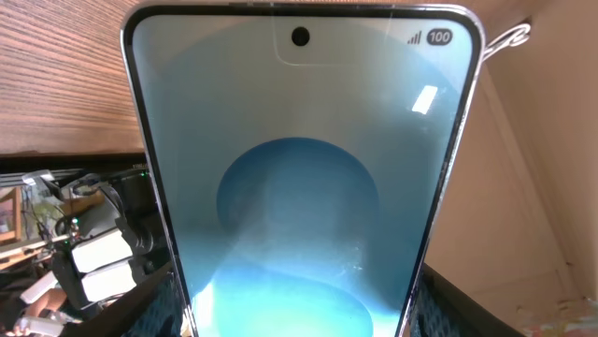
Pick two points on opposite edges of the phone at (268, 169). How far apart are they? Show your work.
Real size ≈ 7.1 cm
Edge pixels: (150, 169), (449, 169)
Size in pixels = 449 - 150 = 299 px
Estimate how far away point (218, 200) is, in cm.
7.5
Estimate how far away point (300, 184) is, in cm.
7.3
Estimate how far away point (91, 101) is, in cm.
27.4
